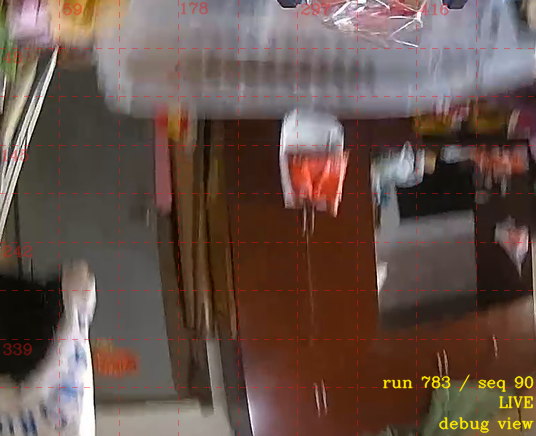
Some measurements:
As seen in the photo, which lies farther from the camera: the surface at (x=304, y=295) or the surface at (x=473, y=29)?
surface at (x=304, y=295)
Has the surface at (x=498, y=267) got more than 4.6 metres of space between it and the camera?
Nope
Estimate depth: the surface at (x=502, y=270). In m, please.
3.25
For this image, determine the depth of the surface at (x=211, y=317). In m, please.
2.86
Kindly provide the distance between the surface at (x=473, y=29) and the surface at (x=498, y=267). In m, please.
3.37
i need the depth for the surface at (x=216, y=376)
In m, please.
2.99
